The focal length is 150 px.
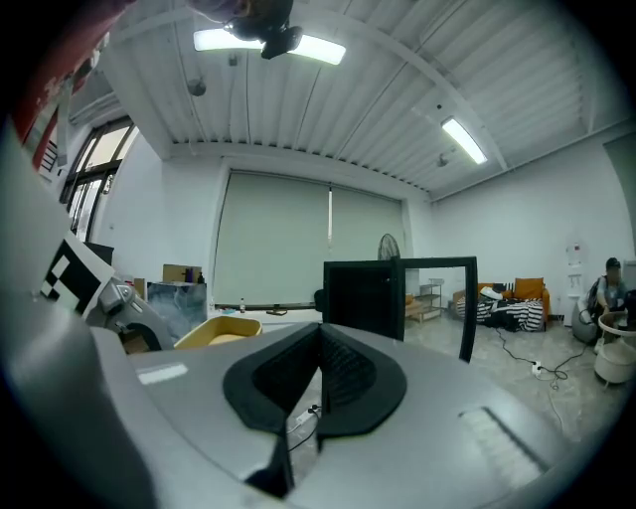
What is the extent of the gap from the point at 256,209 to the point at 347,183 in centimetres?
166.6

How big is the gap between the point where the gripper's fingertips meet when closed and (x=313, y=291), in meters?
2.29

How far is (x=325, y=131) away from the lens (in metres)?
1.80

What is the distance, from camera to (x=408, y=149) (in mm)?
1958

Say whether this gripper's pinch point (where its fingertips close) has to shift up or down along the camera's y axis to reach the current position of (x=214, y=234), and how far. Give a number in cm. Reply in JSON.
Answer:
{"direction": "up", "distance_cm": 26.3}

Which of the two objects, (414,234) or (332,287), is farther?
(414,234)

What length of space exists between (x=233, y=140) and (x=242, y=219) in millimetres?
1258

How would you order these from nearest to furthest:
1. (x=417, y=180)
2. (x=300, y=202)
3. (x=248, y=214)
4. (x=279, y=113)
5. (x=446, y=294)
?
(x=446, y=294), (x=279, y=113), (x=248, y=214), (x=300, y=202), (x=417, y=180)

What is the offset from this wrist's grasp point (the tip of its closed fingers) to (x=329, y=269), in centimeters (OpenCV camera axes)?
(5.2, 5.4, 67.1)

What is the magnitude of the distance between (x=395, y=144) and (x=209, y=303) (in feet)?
11.58

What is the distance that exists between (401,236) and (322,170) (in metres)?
2.11

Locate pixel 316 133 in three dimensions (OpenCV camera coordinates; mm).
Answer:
(-63, -1656, 1830)

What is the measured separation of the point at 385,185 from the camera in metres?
2.67

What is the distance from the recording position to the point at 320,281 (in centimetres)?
236.1

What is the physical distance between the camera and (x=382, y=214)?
289.3cm

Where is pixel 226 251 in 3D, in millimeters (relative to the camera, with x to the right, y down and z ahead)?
(-1344, 23, 1916)

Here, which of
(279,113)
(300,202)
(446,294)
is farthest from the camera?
(300,202)

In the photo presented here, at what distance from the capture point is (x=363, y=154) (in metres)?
2.23

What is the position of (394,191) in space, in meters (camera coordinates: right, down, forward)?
(1.509, -1.199, 2.802)

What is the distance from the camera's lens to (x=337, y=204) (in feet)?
8.54

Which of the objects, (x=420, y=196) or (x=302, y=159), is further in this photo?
(x=420, y=196)

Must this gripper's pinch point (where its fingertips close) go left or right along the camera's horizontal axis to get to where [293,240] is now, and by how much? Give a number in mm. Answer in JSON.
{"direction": "left", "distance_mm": 412}

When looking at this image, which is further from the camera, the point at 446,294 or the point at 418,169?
the point at 418,169

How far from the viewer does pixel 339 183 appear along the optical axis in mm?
2629

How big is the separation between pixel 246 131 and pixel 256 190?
89.2 cm

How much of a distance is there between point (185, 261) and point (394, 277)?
2.38 meters

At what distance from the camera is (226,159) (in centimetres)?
187.3
